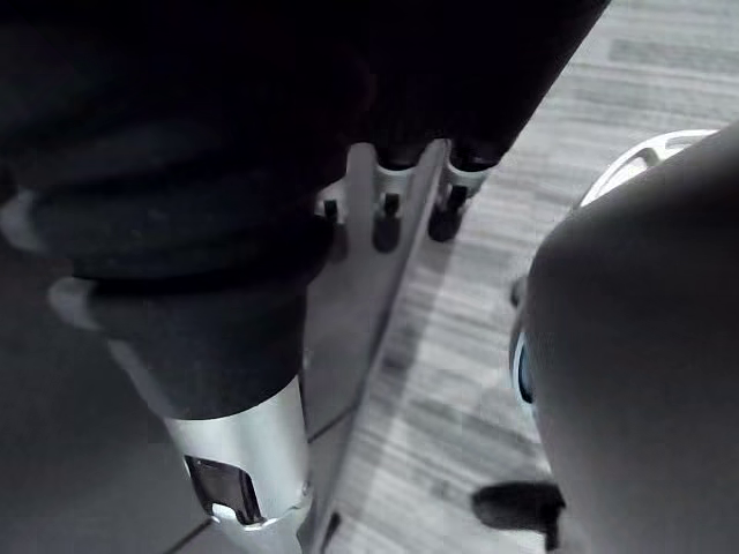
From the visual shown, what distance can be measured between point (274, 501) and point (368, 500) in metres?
0.692

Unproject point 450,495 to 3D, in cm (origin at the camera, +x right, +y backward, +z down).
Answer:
(15.6, -61.1, 35.8)

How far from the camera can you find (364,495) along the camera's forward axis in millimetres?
673

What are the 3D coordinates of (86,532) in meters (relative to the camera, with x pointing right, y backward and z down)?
(-0.094, -0.118, 0.083)

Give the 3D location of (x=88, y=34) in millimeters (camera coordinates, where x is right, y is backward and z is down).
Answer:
(-26, -33, -25)

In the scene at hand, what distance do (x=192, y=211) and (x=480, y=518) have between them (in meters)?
0.708

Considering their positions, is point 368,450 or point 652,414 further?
point 368,450

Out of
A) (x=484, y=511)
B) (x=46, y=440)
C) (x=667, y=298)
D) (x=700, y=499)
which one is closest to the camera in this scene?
(x=700, y=499)

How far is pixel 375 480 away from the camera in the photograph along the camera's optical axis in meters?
0.665

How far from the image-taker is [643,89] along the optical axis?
52.0 centimetres

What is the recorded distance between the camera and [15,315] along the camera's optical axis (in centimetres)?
8.4

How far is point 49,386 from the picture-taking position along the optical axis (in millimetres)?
95

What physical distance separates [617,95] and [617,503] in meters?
0.664

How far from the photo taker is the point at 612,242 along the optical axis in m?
0.105

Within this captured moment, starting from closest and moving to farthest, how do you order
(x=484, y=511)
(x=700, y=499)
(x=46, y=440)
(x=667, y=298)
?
1. (x=700, y=499)
2. (x=667, y=298)
3. (x=46, y=440)
4. (x=484, y=511)

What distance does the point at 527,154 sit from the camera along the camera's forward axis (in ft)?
1.899

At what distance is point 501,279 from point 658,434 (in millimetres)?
557

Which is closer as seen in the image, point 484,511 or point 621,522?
point 621,522

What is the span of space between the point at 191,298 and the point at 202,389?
0.018 meters

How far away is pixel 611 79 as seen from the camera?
0.537 metres

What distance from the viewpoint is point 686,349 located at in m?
0.062

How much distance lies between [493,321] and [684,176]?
51.9 centimetres

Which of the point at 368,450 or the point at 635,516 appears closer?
the point at 635,516
